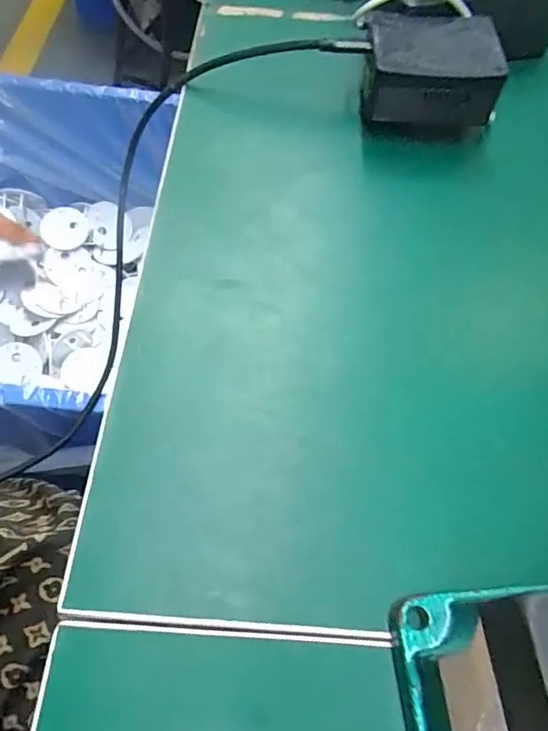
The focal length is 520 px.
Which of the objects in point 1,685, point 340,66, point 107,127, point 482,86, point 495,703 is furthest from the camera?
point 107,127

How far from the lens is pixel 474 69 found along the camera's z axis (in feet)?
0.990

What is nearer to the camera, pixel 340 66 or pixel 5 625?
pixel 5 625

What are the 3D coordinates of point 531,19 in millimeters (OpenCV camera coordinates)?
(177, -239, 368)

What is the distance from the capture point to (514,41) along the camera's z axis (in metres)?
0.375

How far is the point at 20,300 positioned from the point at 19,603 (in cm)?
51.5

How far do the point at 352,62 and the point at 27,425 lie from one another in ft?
1.215

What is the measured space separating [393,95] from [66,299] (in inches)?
20.75

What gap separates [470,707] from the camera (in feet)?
0.513

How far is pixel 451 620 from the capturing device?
18.7cm

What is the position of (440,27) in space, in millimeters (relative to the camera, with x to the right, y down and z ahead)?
(103, -210, 330)

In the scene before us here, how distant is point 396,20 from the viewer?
332mm

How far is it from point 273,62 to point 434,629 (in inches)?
13.07

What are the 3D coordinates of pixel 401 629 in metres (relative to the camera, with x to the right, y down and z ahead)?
(0.045, 0.094, 0.184)

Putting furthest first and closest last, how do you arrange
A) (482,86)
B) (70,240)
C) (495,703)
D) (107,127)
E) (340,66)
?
(70,240) → (107,127) → (340,66) → (482,86) → (495,703)

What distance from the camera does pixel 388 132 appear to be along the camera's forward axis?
328 millimetres

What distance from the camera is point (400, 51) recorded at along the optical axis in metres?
0.309

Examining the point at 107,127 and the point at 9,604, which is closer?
the point at 9,604

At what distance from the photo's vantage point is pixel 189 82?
35.3 cm

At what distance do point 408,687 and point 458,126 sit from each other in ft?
0.996

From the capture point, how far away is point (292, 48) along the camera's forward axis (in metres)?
0.335

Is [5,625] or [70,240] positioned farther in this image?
[70,240]
